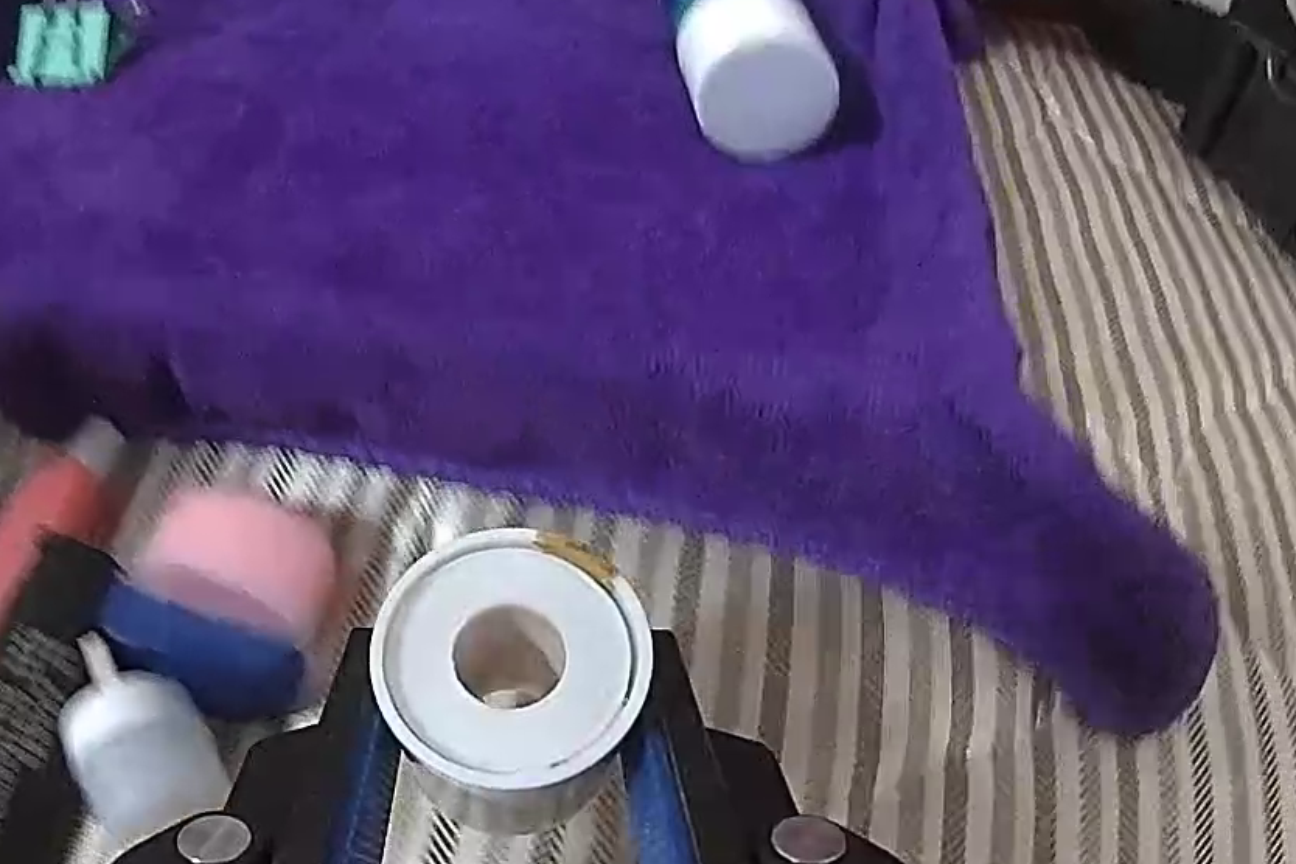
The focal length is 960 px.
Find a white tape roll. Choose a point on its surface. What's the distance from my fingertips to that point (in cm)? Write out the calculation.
Where the fingertips would meet: pixel (518, 679), depth ~ 12.9 cm
White tape roll: pixel (512, 651), depth ~ 10.4 cm
Ahead = object depth - fingertip depth = 10.4 - 12.9 = -2.5 cm
Right of the fingertips ~ -0.1 cm
Down from the fingertips ~ -1.0 cm
Straight-line distance = sqrt(ahead**2 + right**2 + down**2) = sqrt((-2.5)**2 + (-0.1)**2 + (-1.0)**2) = 2.7 cm
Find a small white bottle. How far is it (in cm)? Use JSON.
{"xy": [754, 62], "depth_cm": 20.4}
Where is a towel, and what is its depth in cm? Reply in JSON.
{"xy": [400, 196], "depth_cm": 22.6}
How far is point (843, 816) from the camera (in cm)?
13.1
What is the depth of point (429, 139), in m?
0.24
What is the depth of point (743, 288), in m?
0.20
